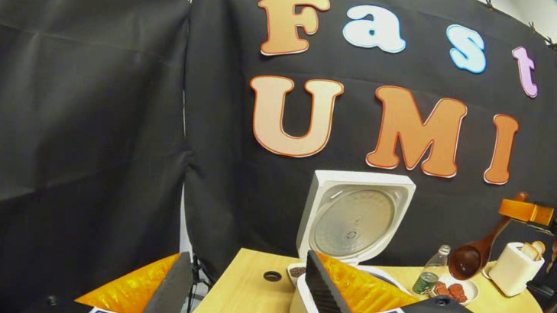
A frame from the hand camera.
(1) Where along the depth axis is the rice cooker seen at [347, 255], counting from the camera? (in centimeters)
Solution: About 44.5 centimeters from the camera.
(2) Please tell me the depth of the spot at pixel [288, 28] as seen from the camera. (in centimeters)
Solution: Roughly 72.6 centimeters from the viewpoint.
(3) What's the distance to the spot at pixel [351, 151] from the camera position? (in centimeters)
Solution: Roughly 74.4 centimeters.
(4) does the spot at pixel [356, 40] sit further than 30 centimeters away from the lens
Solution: Yes.
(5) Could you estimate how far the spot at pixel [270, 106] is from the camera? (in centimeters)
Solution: Close to 77.8 centimeters.
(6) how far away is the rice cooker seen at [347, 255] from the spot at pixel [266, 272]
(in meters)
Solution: About 0.368 meters apart.
